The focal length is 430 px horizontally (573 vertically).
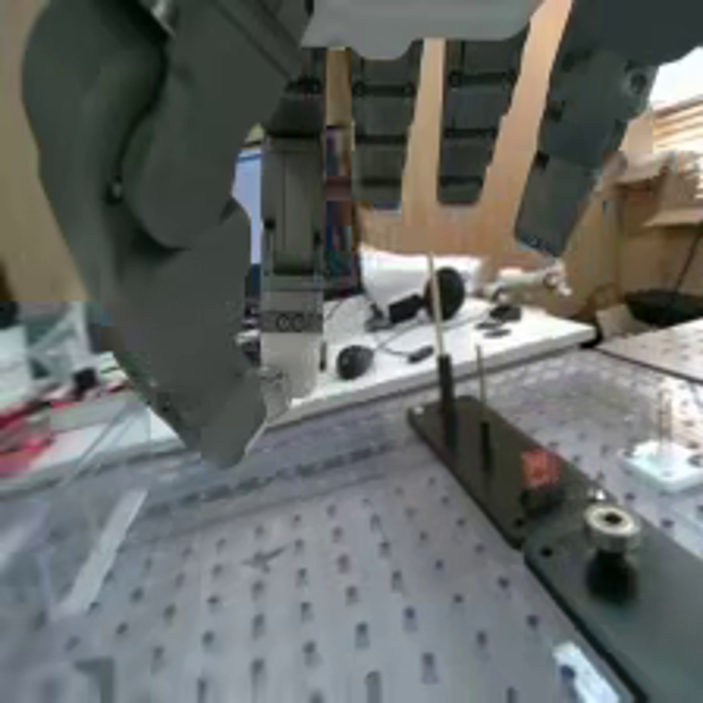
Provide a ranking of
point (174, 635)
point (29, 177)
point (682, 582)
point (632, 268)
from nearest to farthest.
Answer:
point (682, 582) → point (174, 635) → point (29, 177) → point (632, 268)

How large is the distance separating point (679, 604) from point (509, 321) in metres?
0.817

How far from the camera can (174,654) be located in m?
0.206

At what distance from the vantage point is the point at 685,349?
45.6cm

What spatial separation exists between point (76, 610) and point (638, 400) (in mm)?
428

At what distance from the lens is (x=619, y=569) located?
0.200 m

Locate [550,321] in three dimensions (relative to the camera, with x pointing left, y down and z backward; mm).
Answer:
(-408, -45, -899)

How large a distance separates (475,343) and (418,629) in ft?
2.291

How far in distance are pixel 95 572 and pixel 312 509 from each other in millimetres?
139

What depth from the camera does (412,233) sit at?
2557 mm

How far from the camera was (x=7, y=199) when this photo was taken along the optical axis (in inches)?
90.00

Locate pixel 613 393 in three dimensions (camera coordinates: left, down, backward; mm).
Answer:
(-233, 30, -386)

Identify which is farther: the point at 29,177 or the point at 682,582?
the point at 29,177

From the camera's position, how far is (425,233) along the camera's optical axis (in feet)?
8.459

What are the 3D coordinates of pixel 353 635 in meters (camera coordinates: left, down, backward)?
(0.001, 0.100, -0.200)

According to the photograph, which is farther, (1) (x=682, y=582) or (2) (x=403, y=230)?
(2) (x=403, y=230)

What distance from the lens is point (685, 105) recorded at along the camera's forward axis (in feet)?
8.975

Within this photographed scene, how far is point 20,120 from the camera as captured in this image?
226.4 centimetres

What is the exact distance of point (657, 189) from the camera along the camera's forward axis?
2.726m

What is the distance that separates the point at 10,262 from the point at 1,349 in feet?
5.235

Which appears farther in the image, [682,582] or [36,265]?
[36,265]

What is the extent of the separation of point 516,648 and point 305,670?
0.091m

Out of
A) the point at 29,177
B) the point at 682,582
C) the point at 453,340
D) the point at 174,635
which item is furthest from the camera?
the point at 29,177
